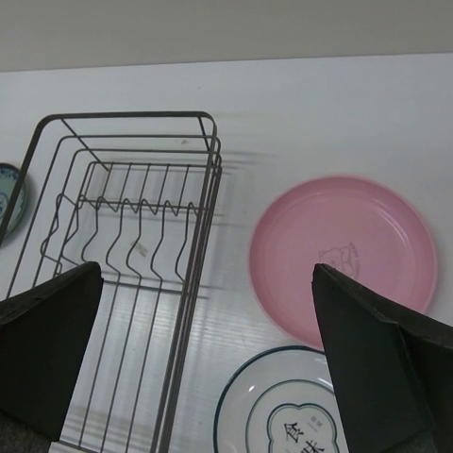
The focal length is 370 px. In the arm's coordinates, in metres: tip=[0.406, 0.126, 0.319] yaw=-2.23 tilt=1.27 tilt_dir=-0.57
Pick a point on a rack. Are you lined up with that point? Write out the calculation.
Rack: pixel (130, 179)
Spot straight below the gripper: (290, 336)
Gap right in the picture: about -0.220 m
Gap up in the picture: about 0.229 m
Picture right, in the arm's axes = (cos(yaw), sin(yaw)) = (cos(-2.23), sin(-2.23)) = (-0.612, -0.790)
Picture up, in the arm's axes = (-sin(yaw), cos(yaw)) = (0.790, -0.612)
Move = gap right * picture right + gap up * picture up = -0.220 * (-0.612, -0.790) + 0.229 * (0.790, -0.612) = (0.316, 0.034) m
Target = tip + move = (0.406, 0.126) + (0.316, 0.034) = (0.722, 0.160) m
Length of the move = sqrt(0.316^2 + 0.034^2) = 0.318 m
Lined up (within 0.02 m)? 0.318 >= 0.02, so no
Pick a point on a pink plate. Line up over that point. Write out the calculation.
Pink plate: pixel (346, 222)
Spot straight below the gripper: (290, 336)
Gap right in the picture: about 0.073 m
Gap up in the picture: about 0.128 m
Picture right, in the arm's axes = (cos(yaw), sin(yaw)) = (cos(-2.23), sin(-2.23)) = (-0.612, -0.790)
Picture up, in the arm's axes = (-sin(yaw), cos(yaw)) = (0.790, -0.612)
Move = gap right * picture right + gap up * picture up = 0.073 * (-0.612, -0.790) + 0.128 * (0.790, -0.612) = (0.056, -0.136) m
Target = tip + move = (0.406, 0.126) + (0.056, -0.136) = (0.462, -0.010) m
Length of the move = sqrt(0.056^2 + (-0.136)^2) = 0.147 m
Lined up before moving (within 0.02 m)? 0.147 >= 0.02, so no
